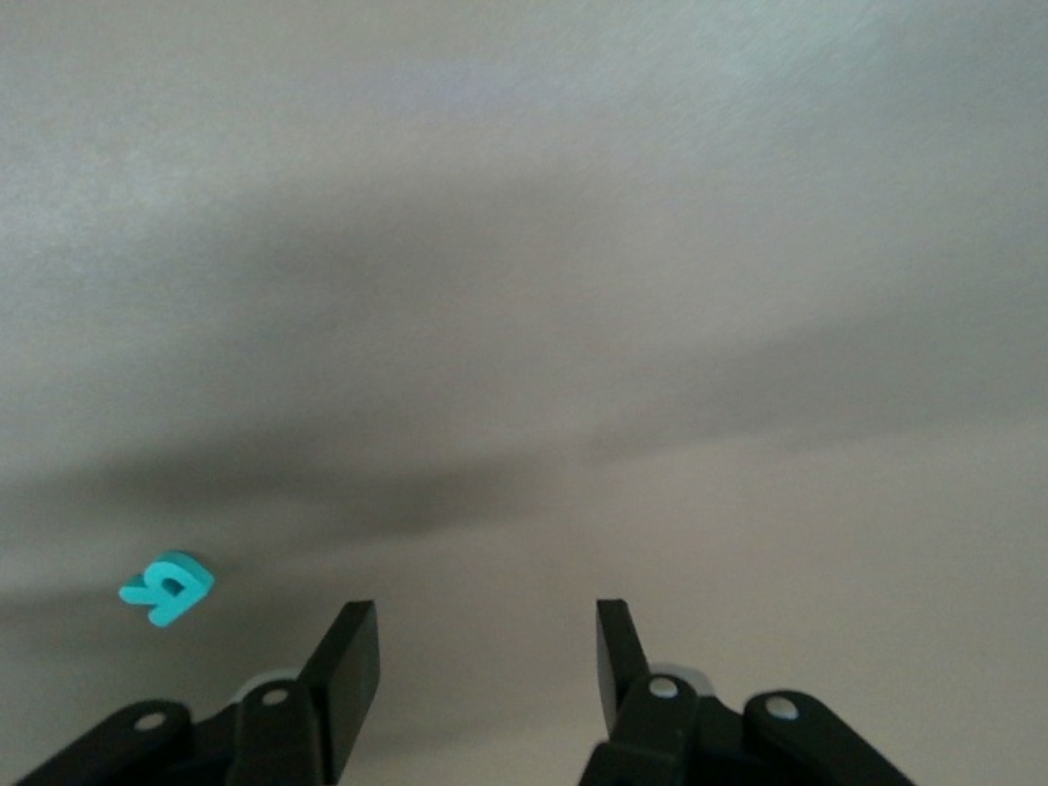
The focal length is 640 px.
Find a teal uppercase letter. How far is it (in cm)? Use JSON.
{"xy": [176, 582], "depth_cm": 27.9}
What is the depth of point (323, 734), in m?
0.117
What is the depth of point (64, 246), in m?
0.227
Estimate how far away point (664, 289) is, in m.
0.232
